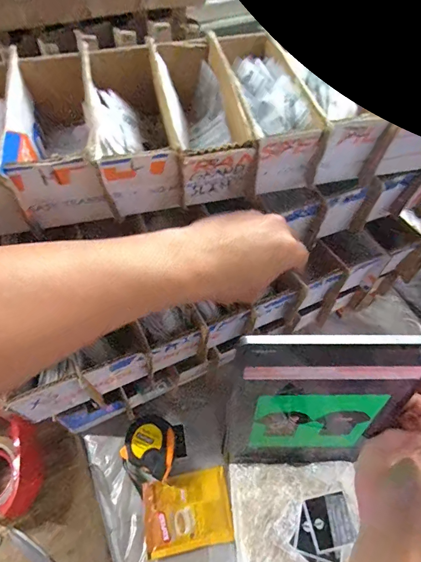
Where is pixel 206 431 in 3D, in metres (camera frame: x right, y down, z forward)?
(-0.007, 0.227, 0.546)

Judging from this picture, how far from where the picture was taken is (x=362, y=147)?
1.091 feet

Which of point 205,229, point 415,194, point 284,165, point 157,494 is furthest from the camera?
point 157,494

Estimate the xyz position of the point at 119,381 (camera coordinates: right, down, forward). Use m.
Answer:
(-0.101, 0.111, 0.401)

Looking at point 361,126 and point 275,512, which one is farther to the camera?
point 275,512

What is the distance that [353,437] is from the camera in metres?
0.389

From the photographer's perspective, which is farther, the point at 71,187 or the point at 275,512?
the point at 275,512

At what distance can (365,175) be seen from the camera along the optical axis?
369 millimetres

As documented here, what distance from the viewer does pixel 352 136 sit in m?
0.318

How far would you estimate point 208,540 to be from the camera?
0.467 meters

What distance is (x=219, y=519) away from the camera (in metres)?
0.477

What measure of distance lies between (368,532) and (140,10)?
71.8 cm

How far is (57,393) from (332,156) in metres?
0.349

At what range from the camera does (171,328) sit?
381 millimetres

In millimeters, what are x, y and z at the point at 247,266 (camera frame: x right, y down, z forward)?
(28, -11, 272)

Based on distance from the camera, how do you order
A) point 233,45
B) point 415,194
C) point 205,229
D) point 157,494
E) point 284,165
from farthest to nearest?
point 157,494
point 415,194
point 233,45
point 284,165
point 205,229

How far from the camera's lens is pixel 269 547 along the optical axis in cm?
38.0

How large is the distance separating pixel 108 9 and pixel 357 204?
47.1 centimetres

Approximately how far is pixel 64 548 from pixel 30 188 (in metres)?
0.476

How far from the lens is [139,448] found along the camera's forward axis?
49.2 cm

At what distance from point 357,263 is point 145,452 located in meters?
0.371

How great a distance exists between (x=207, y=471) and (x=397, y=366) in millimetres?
340

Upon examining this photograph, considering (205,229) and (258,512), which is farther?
(258,512)
